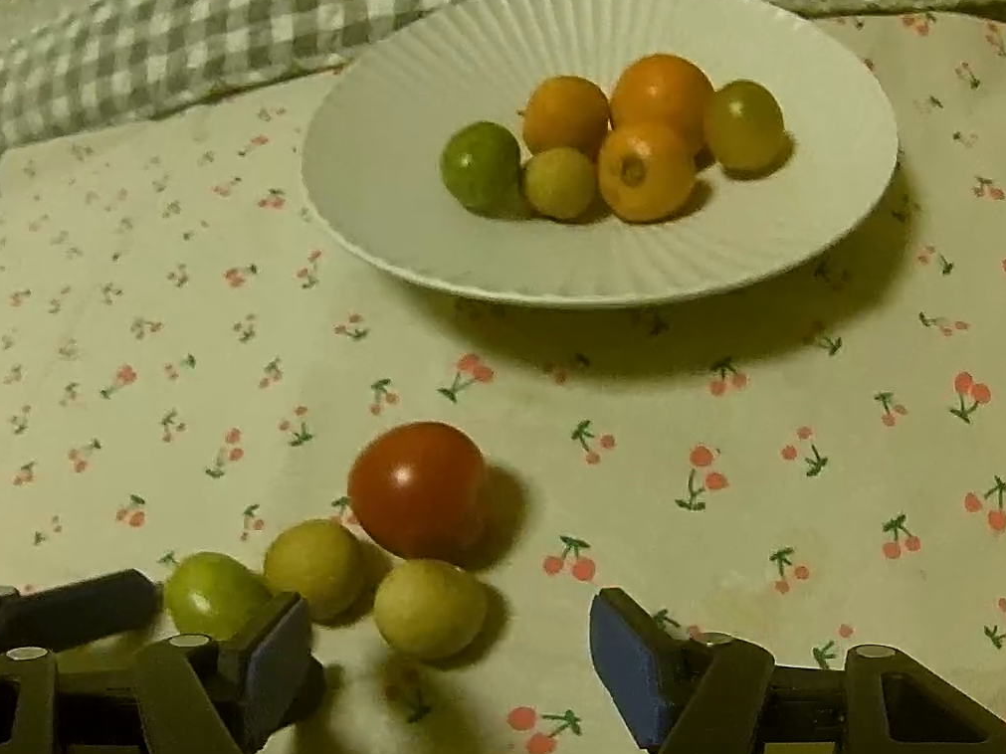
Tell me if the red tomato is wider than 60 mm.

no

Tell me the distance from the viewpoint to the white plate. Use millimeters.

roughly 296 mm

